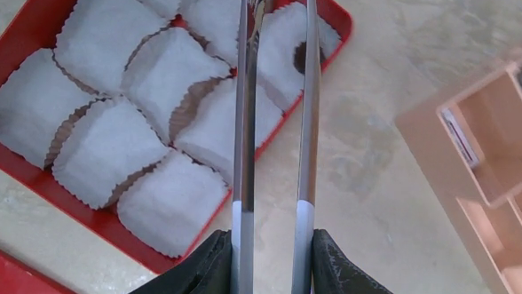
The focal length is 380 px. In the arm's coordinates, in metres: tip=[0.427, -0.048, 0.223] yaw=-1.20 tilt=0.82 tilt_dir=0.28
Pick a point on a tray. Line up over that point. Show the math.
Tray: at (35, 27)
Spot straight below the gripper: (262, 196)
Gap right in the picture ≈ -0.175 m
Gap up in the picture ≈ 0.134 m
Picture right, in the arm's axes = (cos(yaw), sin(yaw)) = (cos(-1.20), sin(-1.20)) = (0.362, -0.932)
Picture up, in the arm's axes = (-sin(yaw), cos(yaw)) = (0.932, 0.362)
Move = gap right · picture right + gap up · picture up = -0.175 · (0.362, -0.932) + 0.134 · (0.932, 0.362) = (0.062, 0.212) m
New position = tip + move = (0.427, -0.048) + (0.062, 0.212) = (0.489, 0.164) m
Distance to move = √(0.062² + 0.212²) = 0.221 m
Lined up to begin with (within 0.02 m)? 0.221 ≥ 0.02, so no
